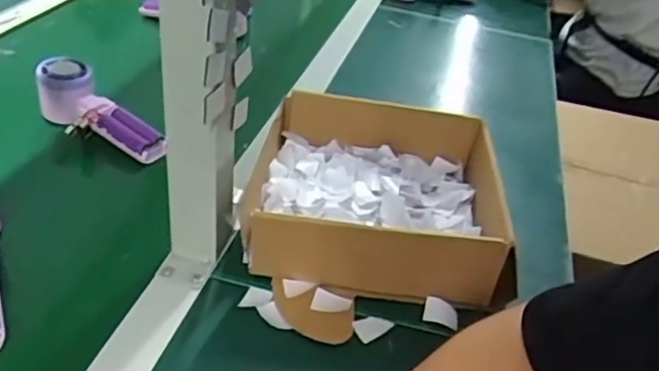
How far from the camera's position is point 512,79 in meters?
0.920

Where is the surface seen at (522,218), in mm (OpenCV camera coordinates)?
(189, 32, 616)

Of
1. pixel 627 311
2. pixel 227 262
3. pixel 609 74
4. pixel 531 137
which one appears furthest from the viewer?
pixel 609 74

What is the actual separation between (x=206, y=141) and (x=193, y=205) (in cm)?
6.4

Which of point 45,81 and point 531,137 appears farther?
point 531,137

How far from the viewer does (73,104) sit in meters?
0.659

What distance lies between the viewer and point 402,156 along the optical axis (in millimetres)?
644

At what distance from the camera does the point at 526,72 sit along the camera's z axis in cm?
93.3

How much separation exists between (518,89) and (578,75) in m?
0.519

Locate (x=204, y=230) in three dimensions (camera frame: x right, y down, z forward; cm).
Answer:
(-10.3, 3.7, 51.6)

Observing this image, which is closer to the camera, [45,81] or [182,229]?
[182,229]

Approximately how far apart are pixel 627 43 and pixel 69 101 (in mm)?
1105

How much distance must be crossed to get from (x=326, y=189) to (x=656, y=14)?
100.0 centimetres

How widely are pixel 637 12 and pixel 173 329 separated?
116.4 cm

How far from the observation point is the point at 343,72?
1.062m

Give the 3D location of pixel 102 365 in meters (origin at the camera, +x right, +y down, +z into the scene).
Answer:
(-0.156, 0.123, 0.430)

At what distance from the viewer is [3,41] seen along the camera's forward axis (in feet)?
2.633

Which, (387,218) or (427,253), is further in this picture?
(387,218)

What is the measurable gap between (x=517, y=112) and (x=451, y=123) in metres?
0.262

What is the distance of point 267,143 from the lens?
60.0cm

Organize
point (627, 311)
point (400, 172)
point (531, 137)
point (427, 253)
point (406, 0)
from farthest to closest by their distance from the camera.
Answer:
point (406, 0)
point (531, 137)
point (400, 172)
point (427, 253)
point (627, 311)

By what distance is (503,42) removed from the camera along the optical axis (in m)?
1.010

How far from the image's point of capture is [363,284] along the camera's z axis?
20.04 inches
